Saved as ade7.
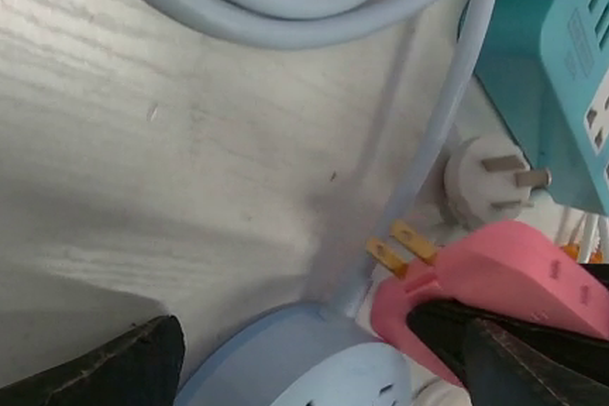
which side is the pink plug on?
Right
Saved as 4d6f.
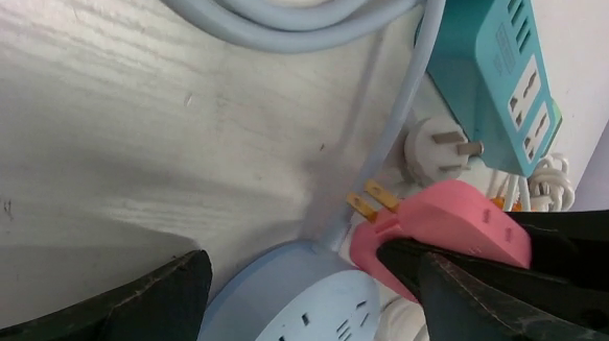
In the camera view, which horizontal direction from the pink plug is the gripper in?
Left
